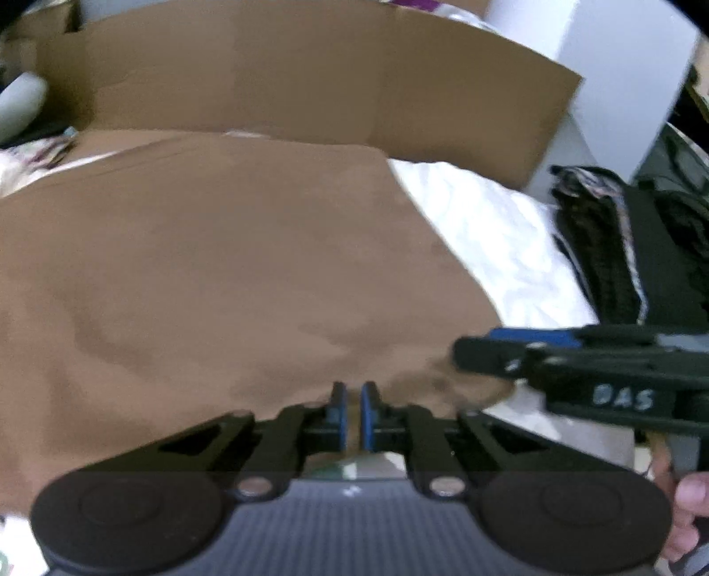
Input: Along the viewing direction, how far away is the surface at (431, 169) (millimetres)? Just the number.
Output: 319
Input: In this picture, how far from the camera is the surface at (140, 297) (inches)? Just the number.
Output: 7.5
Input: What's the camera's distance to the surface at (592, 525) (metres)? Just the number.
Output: 0.036
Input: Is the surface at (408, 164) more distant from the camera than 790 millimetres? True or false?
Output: False.
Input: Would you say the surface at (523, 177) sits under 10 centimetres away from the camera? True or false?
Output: False.
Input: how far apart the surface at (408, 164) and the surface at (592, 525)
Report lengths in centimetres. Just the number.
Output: 34.6
